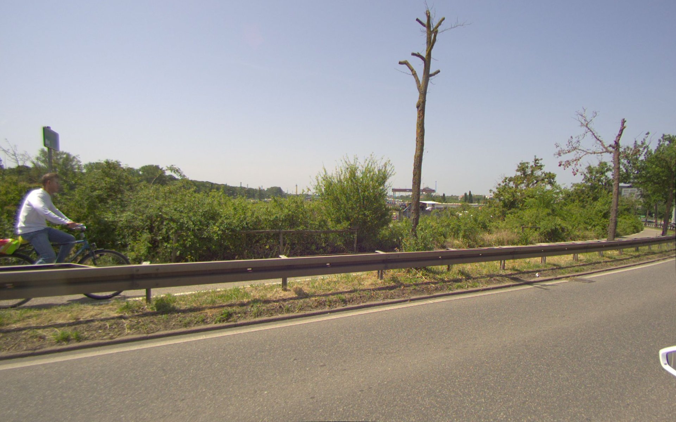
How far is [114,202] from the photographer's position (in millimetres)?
7756

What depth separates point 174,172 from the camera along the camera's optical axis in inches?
379

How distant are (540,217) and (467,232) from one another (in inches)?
279

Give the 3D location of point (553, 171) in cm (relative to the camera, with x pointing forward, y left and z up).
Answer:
(2996, -1841, 346)

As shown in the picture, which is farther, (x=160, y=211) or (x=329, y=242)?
(x=329, y=242)

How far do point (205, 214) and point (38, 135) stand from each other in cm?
323

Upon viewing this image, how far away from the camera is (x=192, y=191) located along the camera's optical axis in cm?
884

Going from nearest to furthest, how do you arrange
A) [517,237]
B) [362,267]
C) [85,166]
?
[362,267] → [85,166] → [517,237]

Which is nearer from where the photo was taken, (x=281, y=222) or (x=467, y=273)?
(x=467, y=273)

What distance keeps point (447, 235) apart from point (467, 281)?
6726mm

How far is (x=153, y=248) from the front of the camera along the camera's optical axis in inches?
310

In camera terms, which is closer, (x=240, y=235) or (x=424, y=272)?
(x=424, y=272)

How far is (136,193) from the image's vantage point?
828 centimetres

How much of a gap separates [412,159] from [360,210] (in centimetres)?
325

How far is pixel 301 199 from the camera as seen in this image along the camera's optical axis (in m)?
9.78

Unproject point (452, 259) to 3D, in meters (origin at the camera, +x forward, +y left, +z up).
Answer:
(7.36, -2.39, -0.93)

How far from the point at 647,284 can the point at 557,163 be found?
345 inches

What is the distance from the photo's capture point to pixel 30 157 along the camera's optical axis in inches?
456

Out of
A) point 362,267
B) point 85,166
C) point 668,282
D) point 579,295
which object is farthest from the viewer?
point 668,282

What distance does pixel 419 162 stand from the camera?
7.64 meters

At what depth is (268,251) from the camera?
8453mm

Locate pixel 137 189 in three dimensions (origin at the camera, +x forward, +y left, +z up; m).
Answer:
(8.47, 4.96, 0.56)

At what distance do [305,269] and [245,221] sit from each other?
346 centimetres
